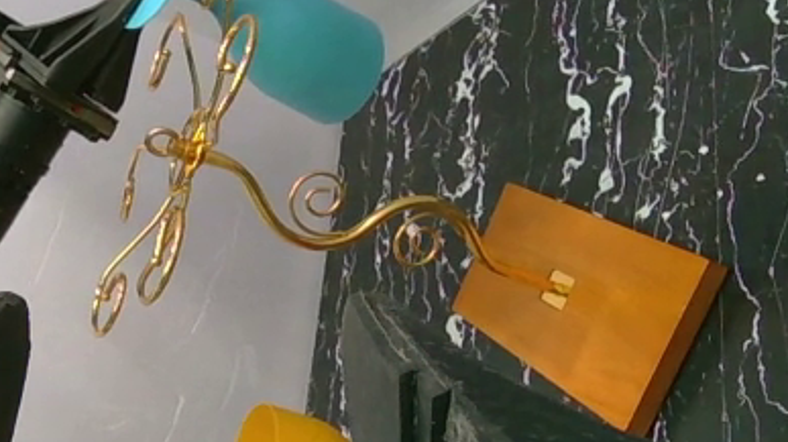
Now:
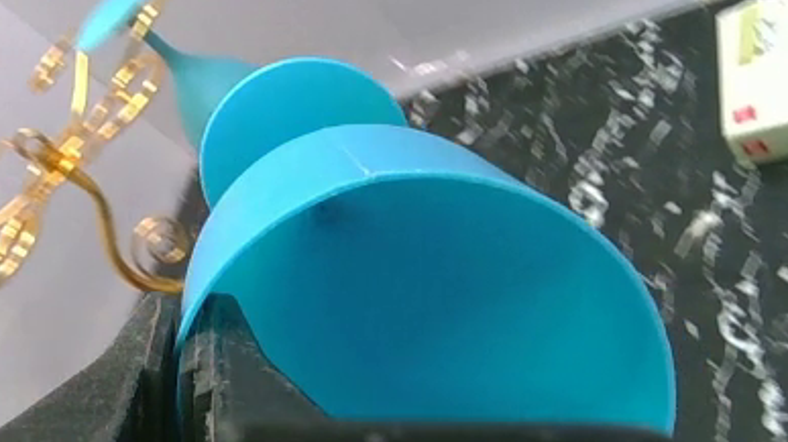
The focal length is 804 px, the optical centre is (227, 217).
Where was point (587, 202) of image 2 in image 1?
out of view
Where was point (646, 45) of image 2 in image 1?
out of view
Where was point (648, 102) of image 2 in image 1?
out of view
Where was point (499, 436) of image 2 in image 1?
on the gripper
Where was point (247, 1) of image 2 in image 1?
out of view
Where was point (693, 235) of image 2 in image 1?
out of view
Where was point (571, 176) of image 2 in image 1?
out of view
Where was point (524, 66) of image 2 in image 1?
out of view
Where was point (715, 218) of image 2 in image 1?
out of view
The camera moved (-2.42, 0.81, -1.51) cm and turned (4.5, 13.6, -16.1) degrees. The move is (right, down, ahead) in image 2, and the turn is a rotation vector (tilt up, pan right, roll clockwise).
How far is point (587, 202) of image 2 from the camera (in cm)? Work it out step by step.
Same point in image 1: out of view, so can't triangulate
Depth by eye ≈ 59.4 cm
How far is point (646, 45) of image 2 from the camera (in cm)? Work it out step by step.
Same point in image 1: out of view, so can't triangulate
Depth by eye ≈ 63.9 cm
